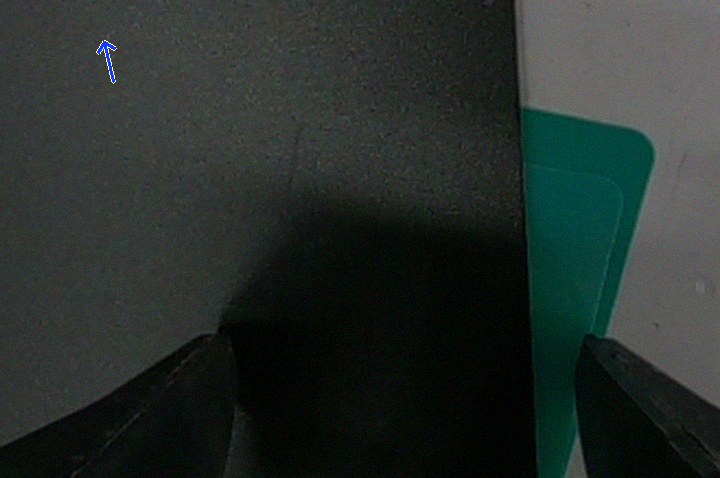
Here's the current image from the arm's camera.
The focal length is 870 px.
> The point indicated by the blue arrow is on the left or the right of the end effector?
The lateral correction needed for the point indicated by the blue arrow is to the left.
